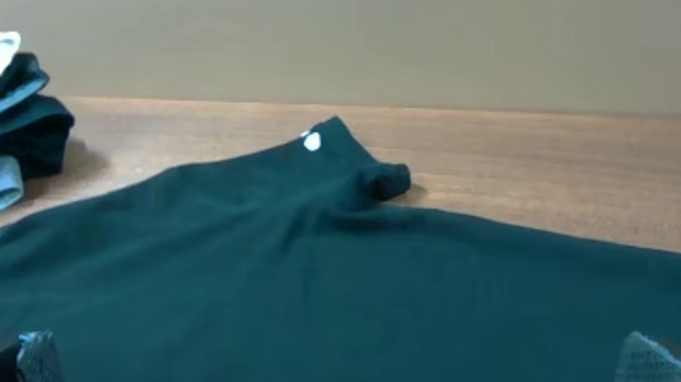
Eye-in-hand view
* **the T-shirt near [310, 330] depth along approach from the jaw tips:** 8 in
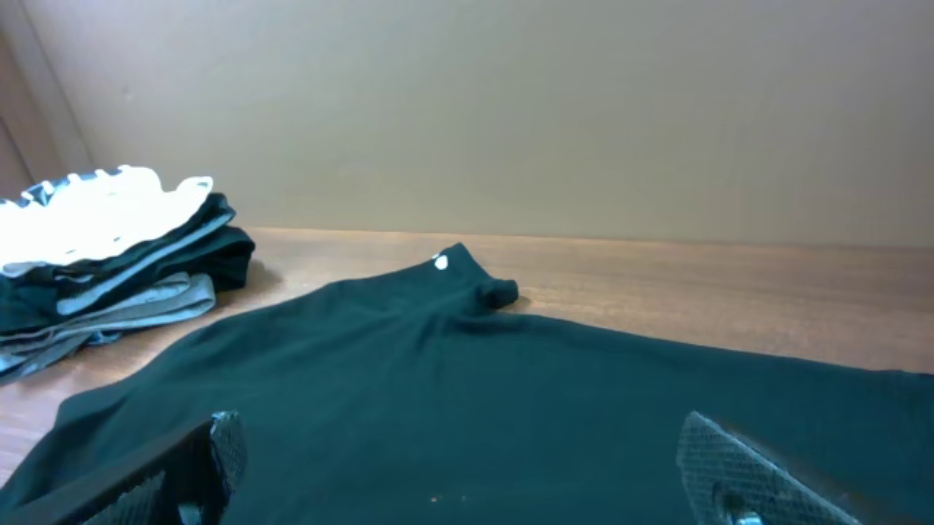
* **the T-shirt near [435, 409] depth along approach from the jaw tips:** 8 in
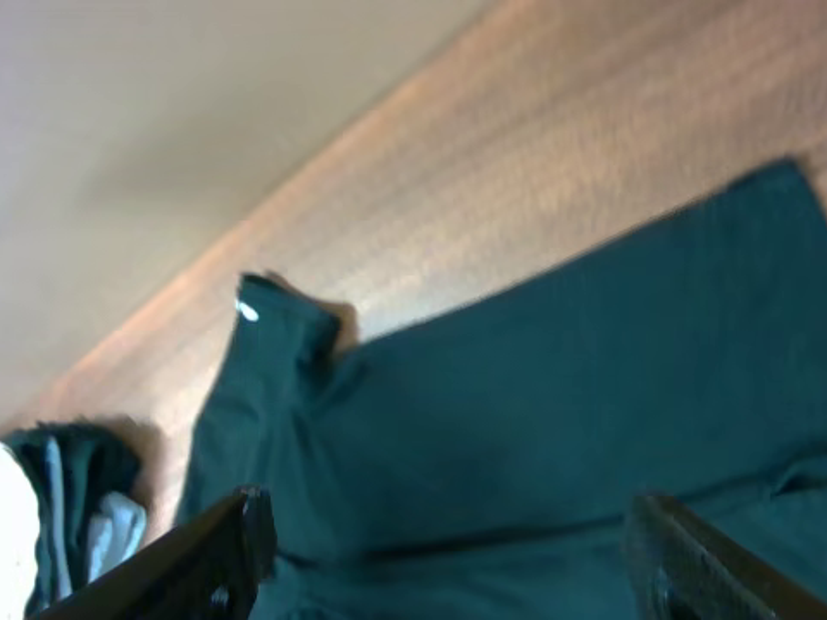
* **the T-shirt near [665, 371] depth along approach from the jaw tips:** 8 in
